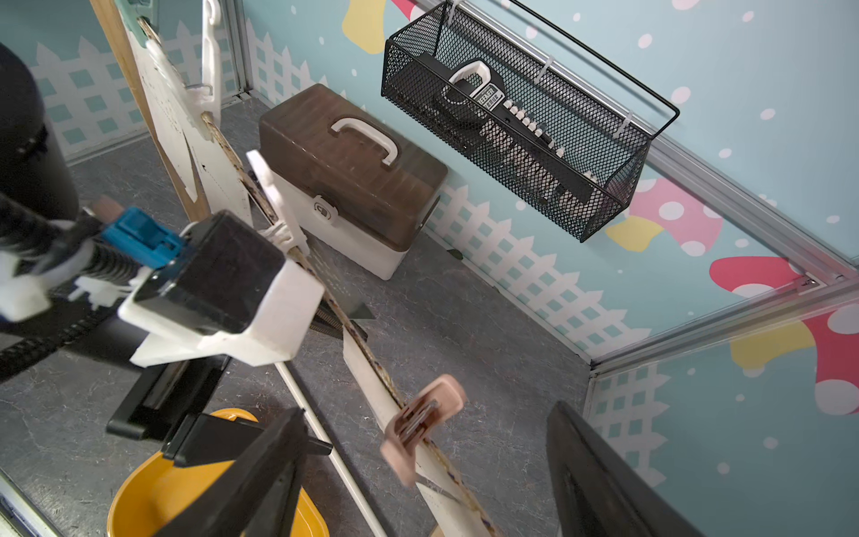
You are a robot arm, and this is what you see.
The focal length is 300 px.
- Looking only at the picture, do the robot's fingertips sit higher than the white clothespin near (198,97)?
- No.
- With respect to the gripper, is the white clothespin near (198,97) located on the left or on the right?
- Left.
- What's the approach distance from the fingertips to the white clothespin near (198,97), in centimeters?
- ~14.5 centimeters.
